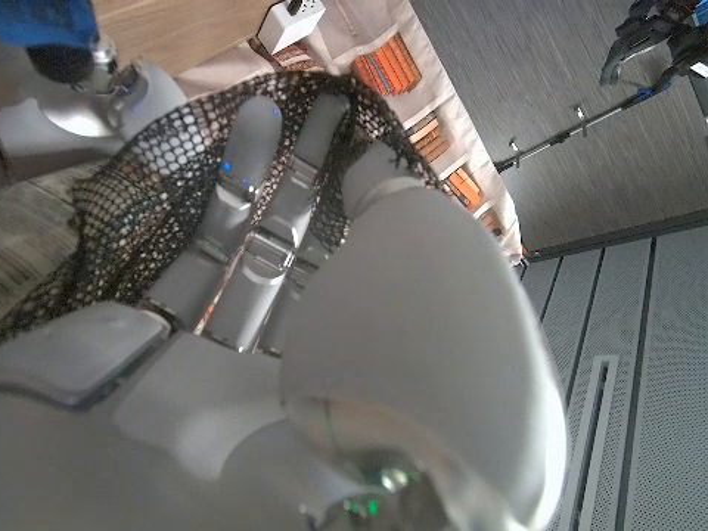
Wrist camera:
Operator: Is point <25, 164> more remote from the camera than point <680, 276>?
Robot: nope
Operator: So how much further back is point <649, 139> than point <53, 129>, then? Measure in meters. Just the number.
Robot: 1.40
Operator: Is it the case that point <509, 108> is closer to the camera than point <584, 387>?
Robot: nope
